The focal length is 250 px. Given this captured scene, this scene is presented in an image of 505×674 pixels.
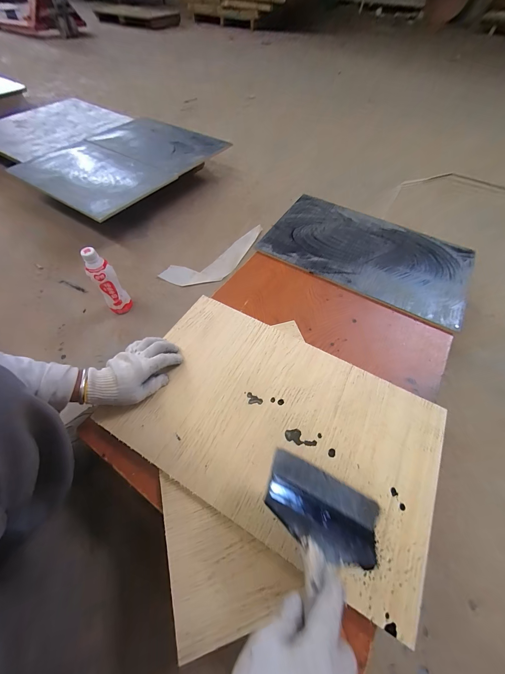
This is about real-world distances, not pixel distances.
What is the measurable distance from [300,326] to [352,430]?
0.25 m

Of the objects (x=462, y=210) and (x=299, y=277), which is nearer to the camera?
(x=299, y=277)

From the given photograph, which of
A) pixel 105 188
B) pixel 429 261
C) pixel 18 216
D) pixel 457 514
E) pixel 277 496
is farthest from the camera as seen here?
pixel 18 216

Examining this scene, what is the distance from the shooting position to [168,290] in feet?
2.62

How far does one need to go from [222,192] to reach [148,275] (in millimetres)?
555

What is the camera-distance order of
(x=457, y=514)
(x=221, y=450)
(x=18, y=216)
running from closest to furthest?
(x=221, y=450) → (x=457, y=514) → (x=18, y=216)

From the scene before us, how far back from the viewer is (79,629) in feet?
1.39

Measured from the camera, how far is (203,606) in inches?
13.34

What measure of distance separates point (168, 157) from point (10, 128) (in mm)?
716

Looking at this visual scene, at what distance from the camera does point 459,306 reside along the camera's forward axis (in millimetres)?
641

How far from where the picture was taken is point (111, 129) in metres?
1.13

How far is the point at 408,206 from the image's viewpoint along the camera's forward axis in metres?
1.14

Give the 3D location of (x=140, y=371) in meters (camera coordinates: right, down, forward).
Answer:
(-0.200, 0.061, 0.446)

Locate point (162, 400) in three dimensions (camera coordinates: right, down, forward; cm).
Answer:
(-17.1, 12.2, 47.7)

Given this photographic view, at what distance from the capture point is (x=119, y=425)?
1.474 ft

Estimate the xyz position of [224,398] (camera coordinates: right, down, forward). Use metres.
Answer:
(-0.054, 0.119, 0.485)

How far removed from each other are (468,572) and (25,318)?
1.17 m

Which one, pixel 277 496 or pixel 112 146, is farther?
pixel 112 146

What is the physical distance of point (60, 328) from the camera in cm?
70.9

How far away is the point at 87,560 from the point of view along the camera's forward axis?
488mm

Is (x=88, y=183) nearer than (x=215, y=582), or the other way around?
(x=215, y=582)

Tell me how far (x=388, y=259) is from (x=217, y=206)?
27.56 inches

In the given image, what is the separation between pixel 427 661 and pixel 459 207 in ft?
4.71
